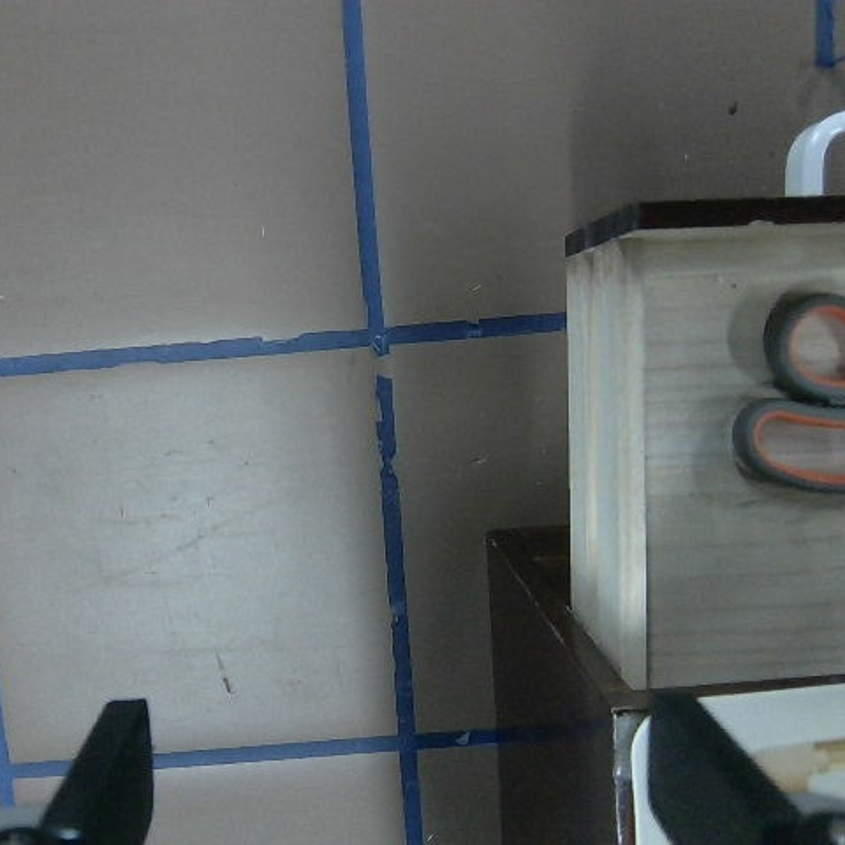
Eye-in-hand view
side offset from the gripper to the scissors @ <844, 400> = Right 0.190 m
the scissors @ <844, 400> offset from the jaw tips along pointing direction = 0.171 m
